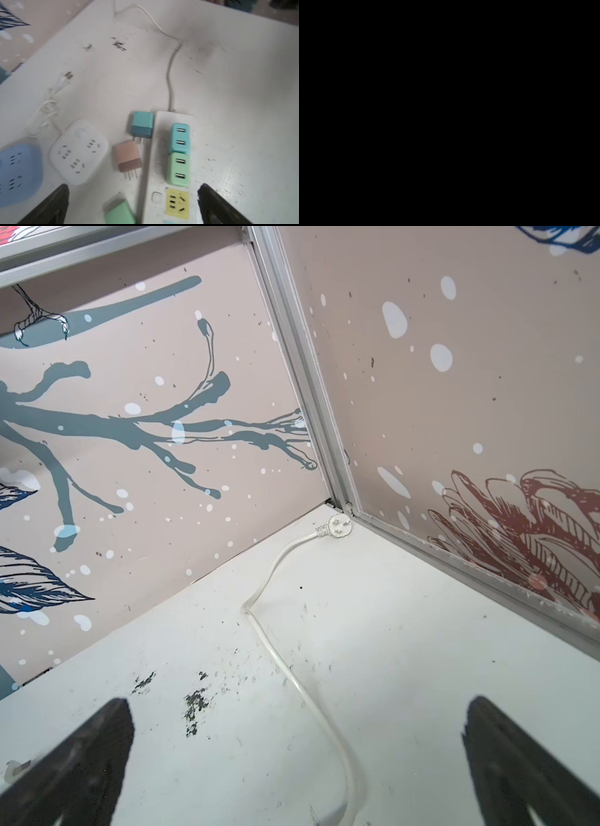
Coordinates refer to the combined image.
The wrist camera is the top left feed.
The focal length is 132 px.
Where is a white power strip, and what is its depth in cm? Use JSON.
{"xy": [157, 155], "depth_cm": 23.2}
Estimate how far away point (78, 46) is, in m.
0.403
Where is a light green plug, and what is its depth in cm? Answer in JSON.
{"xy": [179, 168], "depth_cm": 17.9}
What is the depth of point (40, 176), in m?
0.261
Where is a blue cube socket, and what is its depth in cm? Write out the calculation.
Pixel: (10, 176)
Edge pixels: (1, 151), (17, 202)
Apparent size = sqrt((17 - 1)**2 + (202 - 151)**2) = 53 px
True size ~ 10.0 cm
Distance from the camera = focal length * true size / apparent size = 132 * 10.0 / 53 = 24.9 cm
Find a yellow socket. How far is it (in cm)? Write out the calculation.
Pixel: (177, 203)
Edge pixels: (165, 203), (189, 204)
Apparent size = sqrt((189 - 165)**2 + (204 - 203)**2) = 24 px
True size ~ 3.5 cm
Distance from the camera = focal length * true size / apparent size = 132 * 3.5 / 24 = 19.2 cm
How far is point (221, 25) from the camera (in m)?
0.374
